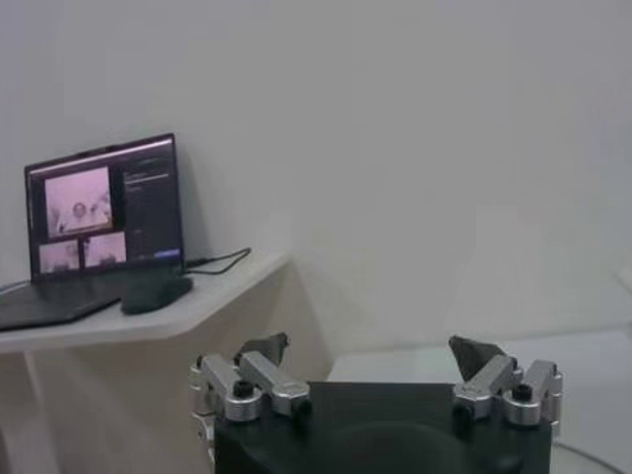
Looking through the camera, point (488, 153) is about 67.7 centimetres away.
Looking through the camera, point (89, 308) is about 59.2 centimetres away.
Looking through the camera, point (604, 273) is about 64.5 centimetres away.
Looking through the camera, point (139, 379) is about 96.4 centimetres away.
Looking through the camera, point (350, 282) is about 78.2 centimetres away.
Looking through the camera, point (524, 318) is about 69.3 centimetres away.
